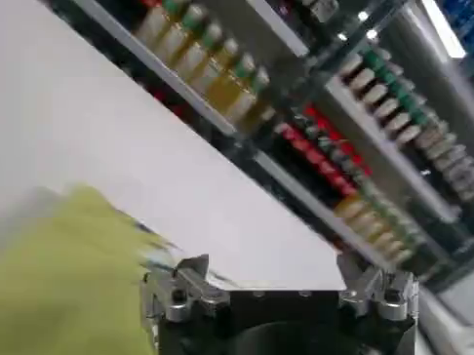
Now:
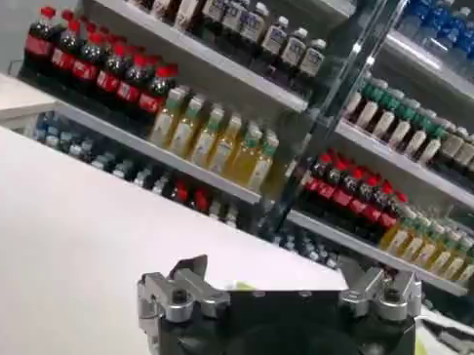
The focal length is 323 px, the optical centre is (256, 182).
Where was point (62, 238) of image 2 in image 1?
[20, 70]
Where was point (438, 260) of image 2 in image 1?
[381, 238]
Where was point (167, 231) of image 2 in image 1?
[134, 112]
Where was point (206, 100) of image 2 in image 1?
[206, 15]
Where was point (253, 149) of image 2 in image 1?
[240, 80]
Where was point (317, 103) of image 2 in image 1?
[316, 54]
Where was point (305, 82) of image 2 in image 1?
[313, 28]
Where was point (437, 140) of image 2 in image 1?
[417, 127]
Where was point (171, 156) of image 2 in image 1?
[155, 61]
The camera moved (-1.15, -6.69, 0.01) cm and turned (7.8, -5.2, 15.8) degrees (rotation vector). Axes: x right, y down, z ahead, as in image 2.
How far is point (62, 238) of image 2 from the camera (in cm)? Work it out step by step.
Match in image 1: (20, 70)
Lens distortion: small
Without the rotation = (20, 70) rotated by (-7.8, 5.2, -15.8) degrees = (53, 180)
Shift in y = 180 - 238 = -58 px
Pixels from centre = 180 - 182 = -2 px
Depth = (focal length * move down - pixels from centre * move ahead) / shift = (323 * (-6.69) - (-2) * 0.01) / (-58) = (-2160.87 - (-0.02)) / (-58) = -2160.85 / (-58) = 37.3 cm
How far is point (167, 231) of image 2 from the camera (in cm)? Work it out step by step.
Match in image 1: (134, 112)
Lens distortion: small
Without the rotation = (134, 112) rotated by (-7.8, 5.2, -15.8) degrees = (160, 188)
Shift in y = 188 - 231 = -43 px
Pixels from centre = 188 - 182 = 6 px
Depth = (focal length * move down - pixels from centre * move ahead) / shift = (323 * (-6.69) - 6 * 0.01) / (-43) = (-2160.87 - 0.06) / (-43) = -2160.93 / (-43) = 50.3 cm
